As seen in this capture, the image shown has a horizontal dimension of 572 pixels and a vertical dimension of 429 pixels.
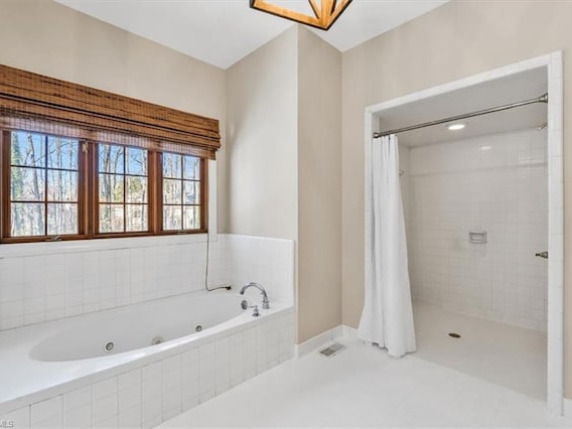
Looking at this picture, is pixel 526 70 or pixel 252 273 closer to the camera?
pixel 526 70

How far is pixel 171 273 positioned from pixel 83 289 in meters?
0.69

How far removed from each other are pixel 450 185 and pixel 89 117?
389 cm

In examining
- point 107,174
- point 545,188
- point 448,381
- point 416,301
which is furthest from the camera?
point 416,301

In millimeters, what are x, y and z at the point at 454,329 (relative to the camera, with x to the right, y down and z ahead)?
(1752, 1196, 3024)

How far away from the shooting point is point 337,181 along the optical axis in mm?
2828

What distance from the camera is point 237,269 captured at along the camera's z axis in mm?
3039

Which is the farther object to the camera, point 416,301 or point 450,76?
point 416,301

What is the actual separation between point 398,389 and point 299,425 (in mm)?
763

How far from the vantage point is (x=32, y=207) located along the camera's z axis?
7.13 feet

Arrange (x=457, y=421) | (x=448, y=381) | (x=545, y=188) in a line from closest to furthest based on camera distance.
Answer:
1. (x=457, y=421)
2. (x=448, y=381)
3. (x=545, y=188)

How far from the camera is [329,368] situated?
2.30m

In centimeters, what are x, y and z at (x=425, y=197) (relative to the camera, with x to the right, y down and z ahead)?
(188, -22, 394)

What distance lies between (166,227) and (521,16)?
10.3ft

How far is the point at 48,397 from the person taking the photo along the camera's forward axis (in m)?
1.36

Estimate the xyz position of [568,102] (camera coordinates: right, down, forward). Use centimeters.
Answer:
(165, -66, 169)

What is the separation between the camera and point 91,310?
7.71 ft

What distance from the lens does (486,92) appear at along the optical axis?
2189 mm

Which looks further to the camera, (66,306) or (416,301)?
(416,301)

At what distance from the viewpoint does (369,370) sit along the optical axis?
2255 mm

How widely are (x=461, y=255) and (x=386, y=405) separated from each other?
245 cm

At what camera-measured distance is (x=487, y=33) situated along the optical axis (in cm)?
199

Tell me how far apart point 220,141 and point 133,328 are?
6.30 feet
